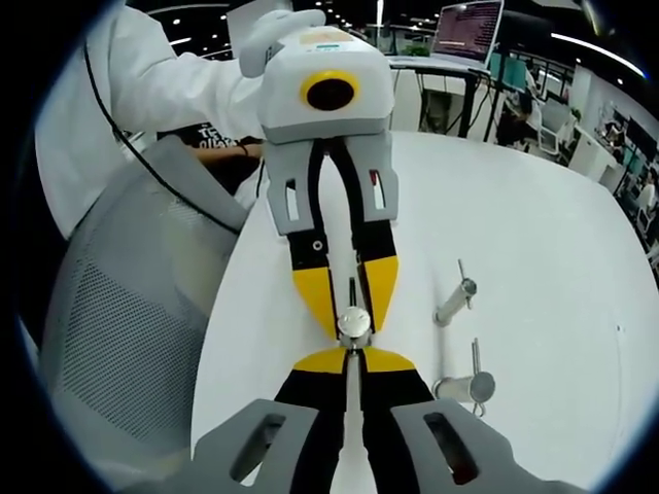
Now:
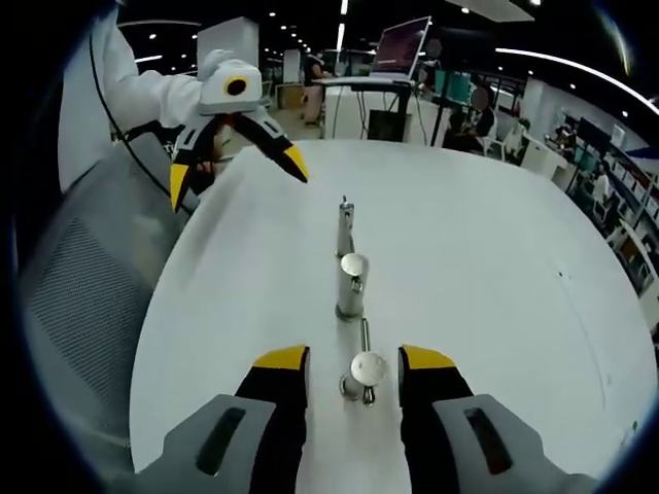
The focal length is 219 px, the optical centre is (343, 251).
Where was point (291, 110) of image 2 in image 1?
hidden
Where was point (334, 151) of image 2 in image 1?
[407, 149]
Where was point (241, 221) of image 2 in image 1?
hidden
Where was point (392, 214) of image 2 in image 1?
[489, 257]
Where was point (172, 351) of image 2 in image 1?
hidden
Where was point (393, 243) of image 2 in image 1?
[492, 301]
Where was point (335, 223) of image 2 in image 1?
[429, 270]
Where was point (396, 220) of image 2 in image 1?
[494, 266]
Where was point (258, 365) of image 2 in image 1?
on the gripper
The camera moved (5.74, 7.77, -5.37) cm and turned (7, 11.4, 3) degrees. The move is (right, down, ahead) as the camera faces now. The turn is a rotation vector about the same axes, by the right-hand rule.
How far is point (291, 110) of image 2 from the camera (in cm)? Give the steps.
Same point in image 1: hidden, so can't triangulate
Depth ≈ 421.1 cm
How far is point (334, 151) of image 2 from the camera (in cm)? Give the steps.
Same point in image 1: (407, 149)
Lens distortion: too large to triangulate
Depth ≈ 45.4 cm
